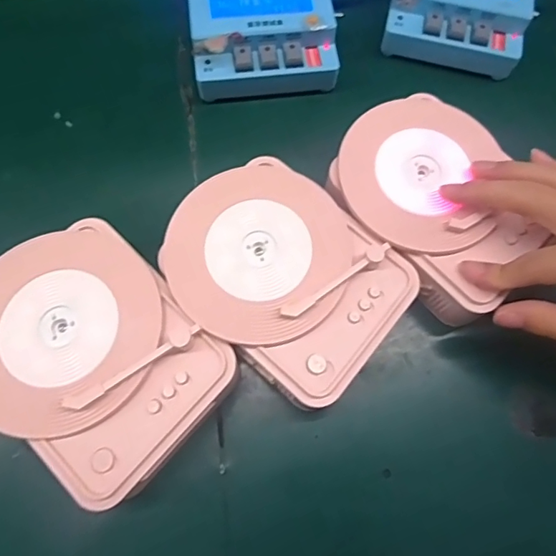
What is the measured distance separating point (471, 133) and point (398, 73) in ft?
0.353

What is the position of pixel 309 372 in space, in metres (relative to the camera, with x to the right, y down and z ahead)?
(0.016, 0.047, 0.264)

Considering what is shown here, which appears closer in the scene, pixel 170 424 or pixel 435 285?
pixel 170 424

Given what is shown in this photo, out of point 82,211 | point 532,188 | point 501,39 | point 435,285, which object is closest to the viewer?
point 532,188

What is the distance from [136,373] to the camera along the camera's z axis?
0.847 feet

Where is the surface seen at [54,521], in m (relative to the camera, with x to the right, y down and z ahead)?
(-0.117, 0.126, 0.288)

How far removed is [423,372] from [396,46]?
23.8 centimetres

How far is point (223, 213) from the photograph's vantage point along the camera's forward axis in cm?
28.0

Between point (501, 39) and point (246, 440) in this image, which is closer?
point (246, 440)

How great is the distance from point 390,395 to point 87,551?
0.592ft

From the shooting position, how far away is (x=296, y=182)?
0.947ft

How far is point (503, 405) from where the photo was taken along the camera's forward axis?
303mm

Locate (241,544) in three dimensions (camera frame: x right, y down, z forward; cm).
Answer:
(-1.9, 13.7, 28.4)

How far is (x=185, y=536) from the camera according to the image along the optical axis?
0.939ft

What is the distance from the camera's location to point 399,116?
301 mm

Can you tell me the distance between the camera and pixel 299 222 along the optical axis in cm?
28.0

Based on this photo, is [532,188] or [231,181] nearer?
[532,188]

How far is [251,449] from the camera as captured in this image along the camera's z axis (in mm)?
296

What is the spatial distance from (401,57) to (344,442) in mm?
279

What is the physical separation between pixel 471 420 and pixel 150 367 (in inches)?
7.27

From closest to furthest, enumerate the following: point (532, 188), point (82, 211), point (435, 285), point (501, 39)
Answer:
point (532, 188), point (435, 285), point (501, 39), point (82, 211)

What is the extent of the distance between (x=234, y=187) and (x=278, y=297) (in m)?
0.070

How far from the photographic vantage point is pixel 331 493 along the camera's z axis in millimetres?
291
